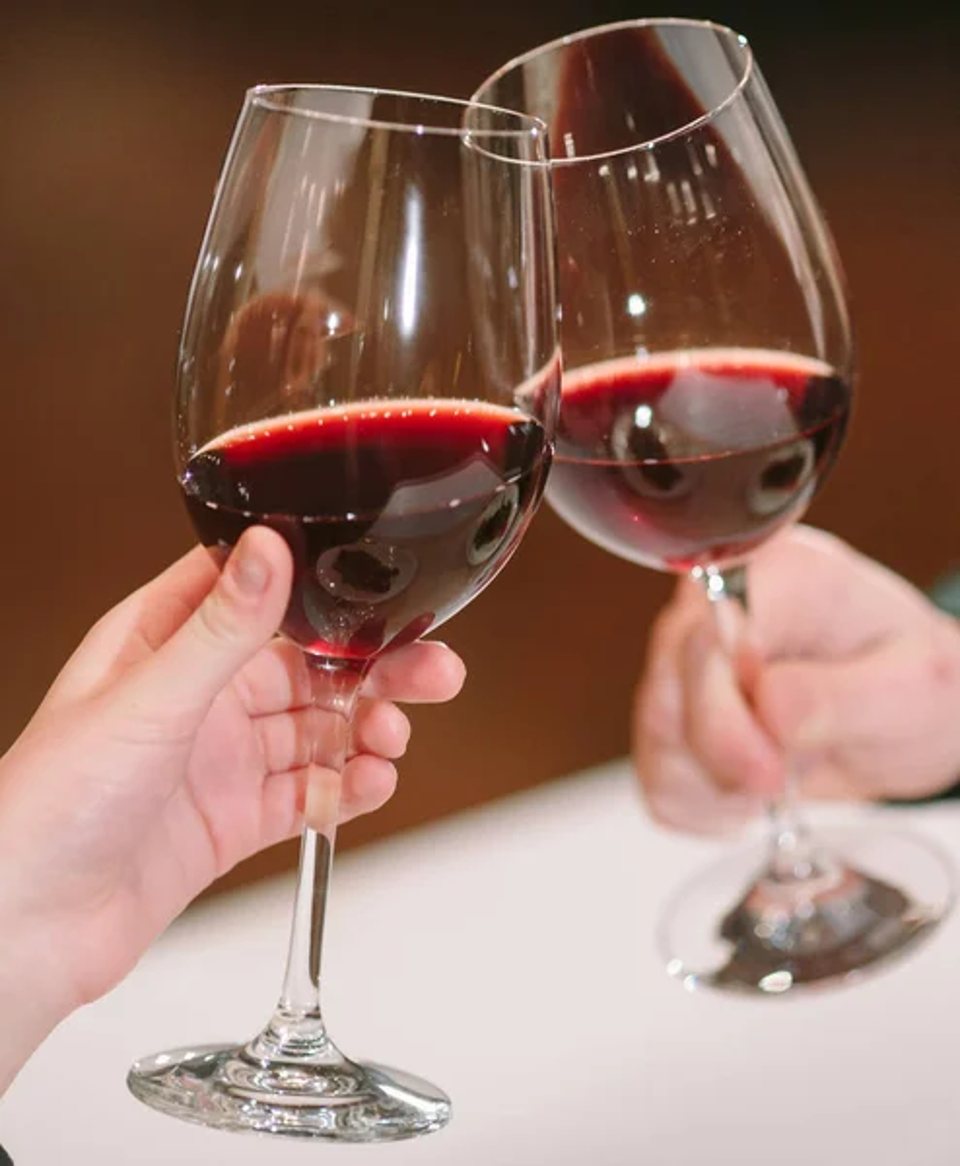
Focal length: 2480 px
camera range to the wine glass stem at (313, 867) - 0.554 m
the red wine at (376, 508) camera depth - 0.521 m
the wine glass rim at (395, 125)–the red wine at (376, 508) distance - 0.080 m
